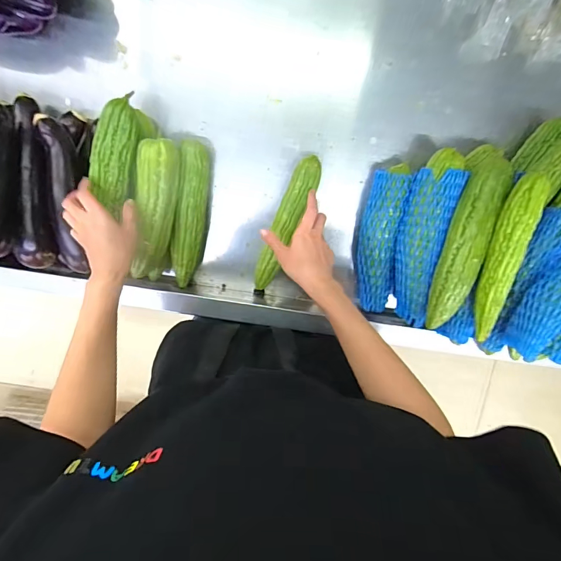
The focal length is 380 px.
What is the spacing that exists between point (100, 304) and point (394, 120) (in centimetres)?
51.4

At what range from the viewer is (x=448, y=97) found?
605mm

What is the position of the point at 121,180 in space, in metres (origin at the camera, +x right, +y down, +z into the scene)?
(-0.232, -0.145, 0.549)

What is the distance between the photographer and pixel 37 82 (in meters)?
0.65

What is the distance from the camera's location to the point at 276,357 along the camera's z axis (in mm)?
492

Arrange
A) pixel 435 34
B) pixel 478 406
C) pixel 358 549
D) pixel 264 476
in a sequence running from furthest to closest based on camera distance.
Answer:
pixel 478 406 > pixel 435 34 > pixel 264 476 > pixel 358 549

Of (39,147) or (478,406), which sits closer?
(39,147)

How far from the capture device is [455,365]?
162.8 centimetres

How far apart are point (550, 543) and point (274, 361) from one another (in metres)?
0.30

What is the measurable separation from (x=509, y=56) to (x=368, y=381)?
0.54 meters

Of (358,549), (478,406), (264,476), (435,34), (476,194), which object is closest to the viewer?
(358,549)

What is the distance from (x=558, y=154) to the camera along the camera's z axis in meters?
0.52

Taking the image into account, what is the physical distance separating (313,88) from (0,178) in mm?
463

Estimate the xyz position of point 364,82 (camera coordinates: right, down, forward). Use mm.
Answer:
(130, -307, 584)

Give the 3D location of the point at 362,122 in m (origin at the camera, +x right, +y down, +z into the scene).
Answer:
(0.131, -0.254, 0.603)

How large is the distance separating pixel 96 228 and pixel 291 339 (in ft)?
0.99

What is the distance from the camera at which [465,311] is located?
565 millimetres

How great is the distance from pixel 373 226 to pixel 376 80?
0.23 meters

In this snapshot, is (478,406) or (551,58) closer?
(551,58)

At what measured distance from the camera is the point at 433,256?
55.4 centimetres

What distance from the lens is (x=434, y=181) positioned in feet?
1.78

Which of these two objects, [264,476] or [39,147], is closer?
[264,476]

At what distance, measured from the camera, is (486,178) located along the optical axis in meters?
0.53
